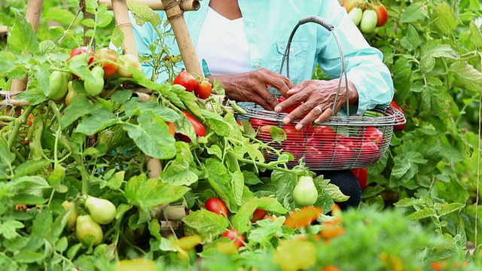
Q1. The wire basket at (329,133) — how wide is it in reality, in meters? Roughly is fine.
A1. 0.35

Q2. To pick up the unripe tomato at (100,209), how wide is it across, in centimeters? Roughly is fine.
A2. 4

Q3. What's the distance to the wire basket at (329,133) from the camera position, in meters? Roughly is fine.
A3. 2.45

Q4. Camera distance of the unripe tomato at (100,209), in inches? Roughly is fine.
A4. 77

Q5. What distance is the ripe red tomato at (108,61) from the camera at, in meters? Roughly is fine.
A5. 2.01

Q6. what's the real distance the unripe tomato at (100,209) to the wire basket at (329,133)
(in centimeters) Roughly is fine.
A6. 69

